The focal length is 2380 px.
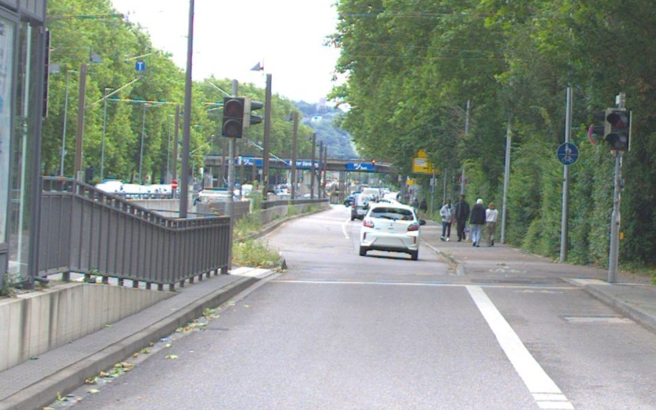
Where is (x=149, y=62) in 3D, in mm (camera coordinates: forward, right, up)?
(78129, -5823, 4626)

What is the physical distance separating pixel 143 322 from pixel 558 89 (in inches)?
1688

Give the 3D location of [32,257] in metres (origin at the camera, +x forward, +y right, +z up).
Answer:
(19.05, -2.35, -0.41)

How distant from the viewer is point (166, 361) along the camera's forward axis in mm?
21555

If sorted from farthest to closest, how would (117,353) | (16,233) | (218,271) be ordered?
(218,271), (117,353), (16,233)

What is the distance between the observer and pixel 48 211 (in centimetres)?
2025

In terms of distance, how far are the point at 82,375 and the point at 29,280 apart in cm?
101

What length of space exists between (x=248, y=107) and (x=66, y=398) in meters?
27.3

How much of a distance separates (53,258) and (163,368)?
4.46 feet

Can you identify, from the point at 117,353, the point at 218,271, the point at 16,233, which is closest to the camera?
the point at 16,233

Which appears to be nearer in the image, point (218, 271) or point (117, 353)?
point (117, 353)

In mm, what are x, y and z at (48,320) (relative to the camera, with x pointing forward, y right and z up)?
(19058, -2221, -912)

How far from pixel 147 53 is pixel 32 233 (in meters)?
56.1

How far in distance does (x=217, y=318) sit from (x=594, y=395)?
1043cm

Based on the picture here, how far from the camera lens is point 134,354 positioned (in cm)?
2107

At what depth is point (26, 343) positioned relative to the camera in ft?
59.7

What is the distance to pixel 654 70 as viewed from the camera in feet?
154

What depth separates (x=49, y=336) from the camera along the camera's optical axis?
19.2 meters

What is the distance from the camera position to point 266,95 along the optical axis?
146ft

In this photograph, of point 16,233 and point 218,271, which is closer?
point 16,233

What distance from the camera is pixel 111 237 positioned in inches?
932

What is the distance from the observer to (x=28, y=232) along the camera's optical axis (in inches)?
746
